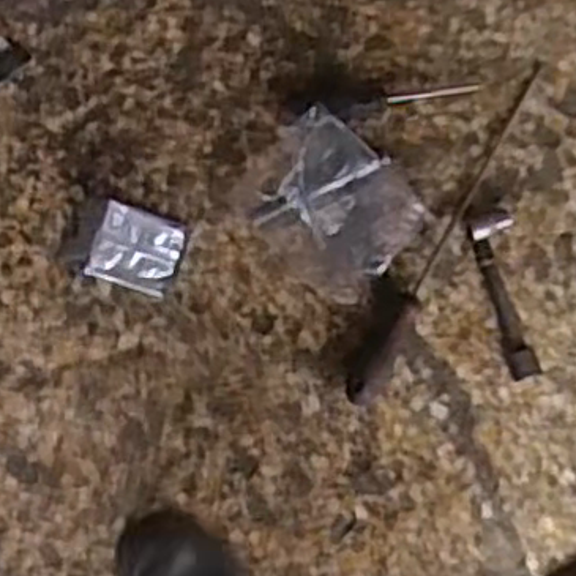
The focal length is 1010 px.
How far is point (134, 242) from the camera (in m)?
0.887
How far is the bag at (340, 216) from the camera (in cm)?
89.4
